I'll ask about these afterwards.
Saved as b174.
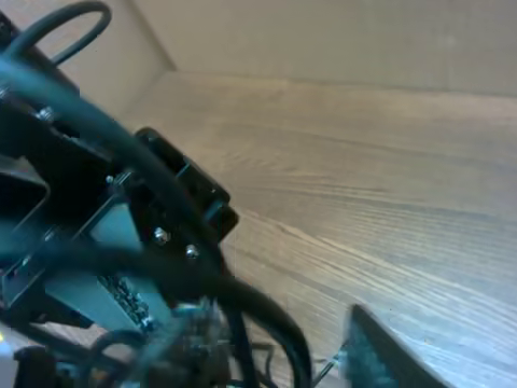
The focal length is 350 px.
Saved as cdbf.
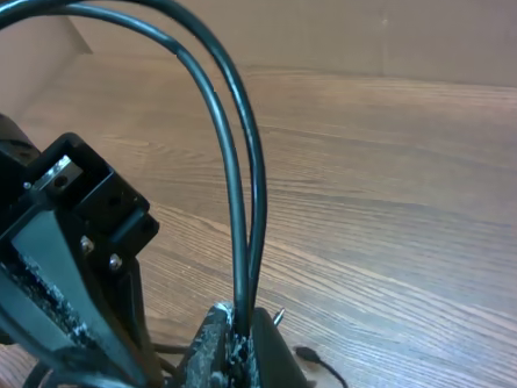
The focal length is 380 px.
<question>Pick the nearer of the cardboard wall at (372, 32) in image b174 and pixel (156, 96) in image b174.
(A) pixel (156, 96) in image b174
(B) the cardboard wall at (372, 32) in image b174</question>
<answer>B</answer>
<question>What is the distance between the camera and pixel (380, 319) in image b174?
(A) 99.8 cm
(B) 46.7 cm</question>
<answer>B</answer>
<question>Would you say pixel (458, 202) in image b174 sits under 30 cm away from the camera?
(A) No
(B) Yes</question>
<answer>A</answer>
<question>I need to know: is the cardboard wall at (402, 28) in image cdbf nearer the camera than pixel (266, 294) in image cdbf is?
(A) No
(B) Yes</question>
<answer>A</answer>
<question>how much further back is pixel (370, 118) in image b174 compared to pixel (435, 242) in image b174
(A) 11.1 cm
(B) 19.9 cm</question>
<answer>B</answer>
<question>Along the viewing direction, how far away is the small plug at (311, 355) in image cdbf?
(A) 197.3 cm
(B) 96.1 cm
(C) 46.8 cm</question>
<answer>C</answer>
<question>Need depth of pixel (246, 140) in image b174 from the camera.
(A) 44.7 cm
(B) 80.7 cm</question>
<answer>B</answer>
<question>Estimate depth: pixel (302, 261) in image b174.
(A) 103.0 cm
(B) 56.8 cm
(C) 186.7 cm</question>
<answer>B</answer>
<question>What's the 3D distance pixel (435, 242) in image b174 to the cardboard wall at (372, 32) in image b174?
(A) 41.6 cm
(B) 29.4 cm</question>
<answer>A</answer>
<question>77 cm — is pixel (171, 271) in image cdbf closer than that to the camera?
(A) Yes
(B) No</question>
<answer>A</answer>
